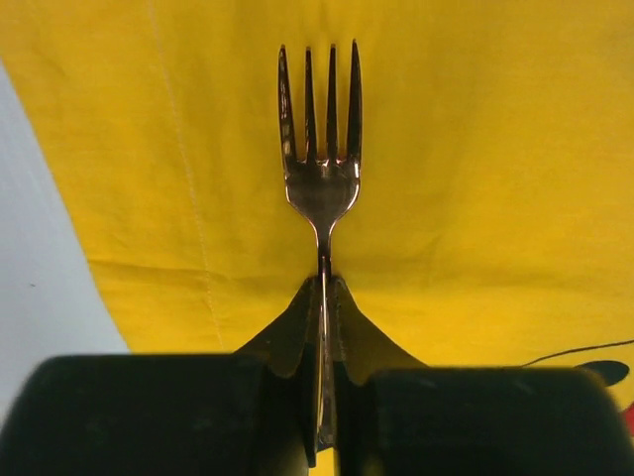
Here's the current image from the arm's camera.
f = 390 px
Relative to the camera, pixel (456, 94) sits at a depth of 11 centimetres.
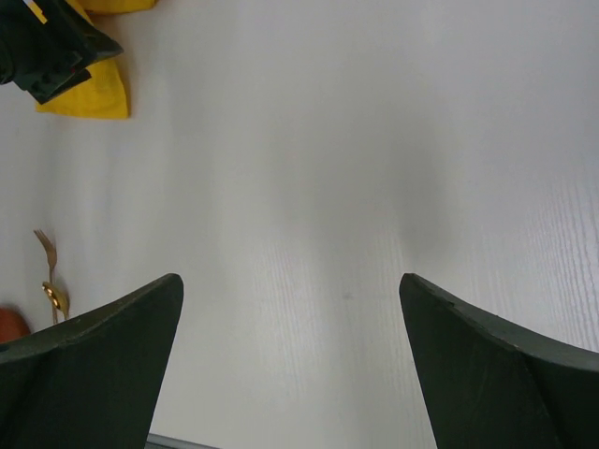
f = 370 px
Relative to the camera, pixel (174, 421) sits at a depth of 45 centimetres.
